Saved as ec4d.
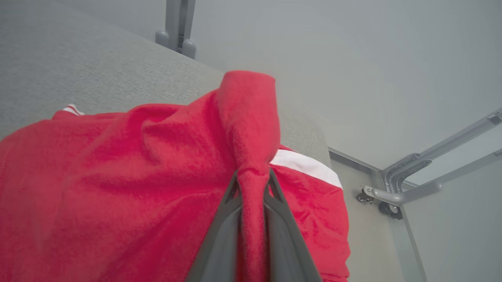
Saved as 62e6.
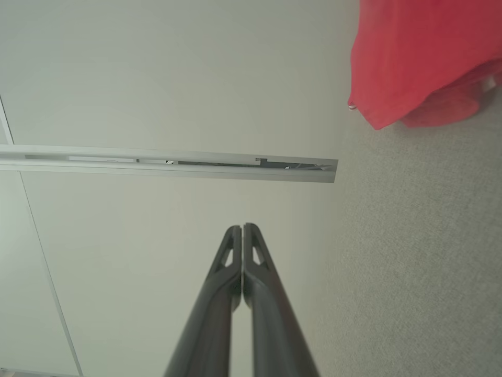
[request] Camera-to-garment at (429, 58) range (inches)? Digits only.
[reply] 7.5
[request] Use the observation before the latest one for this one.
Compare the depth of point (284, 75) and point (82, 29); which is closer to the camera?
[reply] point (82, 29)
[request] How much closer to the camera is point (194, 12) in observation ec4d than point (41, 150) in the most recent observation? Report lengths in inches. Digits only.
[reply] 9.0
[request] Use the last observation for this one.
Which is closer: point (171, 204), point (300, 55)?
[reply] point (300, 55)
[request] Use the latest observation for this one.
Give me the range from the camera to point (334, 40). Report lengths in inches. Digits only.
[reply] 26.4
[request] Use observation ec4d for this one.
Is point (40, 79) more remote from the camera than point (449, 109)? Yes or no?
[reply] No
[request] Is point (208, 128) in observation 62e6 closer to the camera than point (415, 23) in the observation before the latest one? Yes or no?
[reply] No
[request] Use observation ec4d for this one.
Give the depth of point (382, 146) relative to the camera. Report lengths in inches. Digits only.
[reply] 26.4
